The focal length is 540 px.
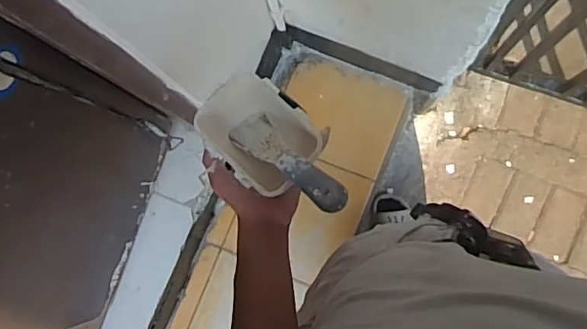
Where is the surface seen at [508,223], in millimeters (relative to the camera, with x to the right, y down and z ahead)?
(602, 165, 1505)

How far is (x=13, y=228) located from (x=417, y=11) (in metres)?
0.701

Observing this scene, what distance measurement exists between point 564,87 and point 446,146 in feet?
1.104

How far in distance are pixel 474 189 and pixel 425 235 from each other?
101.0 centimetres

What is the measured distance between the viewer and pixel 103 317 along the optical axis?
3.761 ft

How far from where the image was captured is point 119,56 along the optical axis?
69.4 centimetres

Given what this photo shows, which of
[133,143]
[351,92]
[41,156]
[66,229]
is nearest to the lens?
[41,156]

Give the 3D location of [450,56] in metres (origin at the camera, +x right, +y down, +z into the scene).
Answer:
(0.297, -0.204, 1.016)

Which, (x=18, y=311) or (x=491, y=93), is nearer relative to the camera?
(x=18, y=311)

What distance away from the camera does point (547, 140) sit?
150.8 cm

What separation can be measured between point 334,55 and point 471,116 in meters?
0.462

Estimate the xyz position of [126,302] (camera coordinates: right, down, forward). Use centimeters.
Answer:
(-36.4, 30.2, 117.2)

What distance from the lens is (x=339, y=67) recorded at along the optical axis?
1.341m

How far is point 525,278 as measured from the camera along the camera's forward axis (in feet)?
1.230

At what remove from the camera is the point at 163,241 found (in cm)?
118.9

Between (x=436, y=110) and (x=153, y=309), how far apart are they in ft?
3.018

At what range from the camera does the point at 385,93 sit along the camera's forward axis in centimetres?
130.6

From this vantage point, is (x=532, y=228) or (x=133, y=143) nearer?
(x=133, y=143)

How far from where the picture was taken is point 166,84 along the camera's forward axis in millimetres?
851

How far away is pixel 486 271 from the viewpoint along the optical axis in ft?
1.319

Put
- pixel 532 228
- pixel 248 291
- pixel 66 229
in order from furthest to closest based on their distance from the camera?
1. pixel 532 228
2. pixel 66 229
3. pixel 248 291

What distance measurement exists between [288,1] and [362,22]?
0.544 feet

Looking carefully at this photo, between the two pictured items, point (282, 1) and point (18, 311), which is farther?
point (282, 1)
